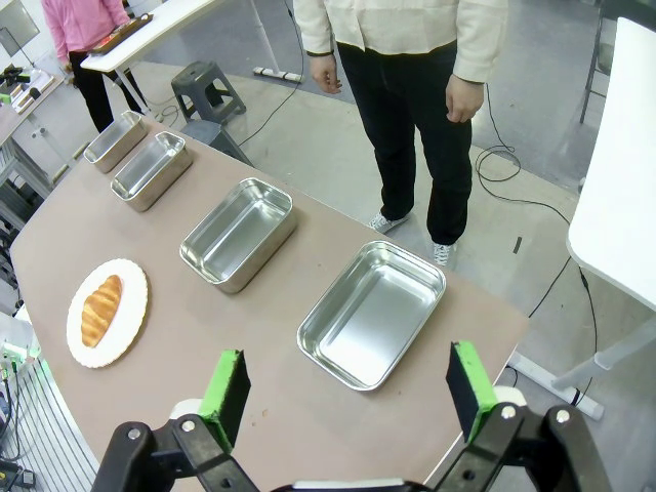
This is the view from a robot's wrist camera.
[request] How far from the camera would you say the spot at pixel (533, 198) is in feet?
[reply] approximately 5.1 ft
[request] What's the depth to the spot at pixel (45, 273) in feet?
[reply] approximately 2.4 ft
[request] closest to cam between the spot at pixel (303, 155) and the spot at pixel (196, 129)?
[reply] the spot at pixel (196, 129)
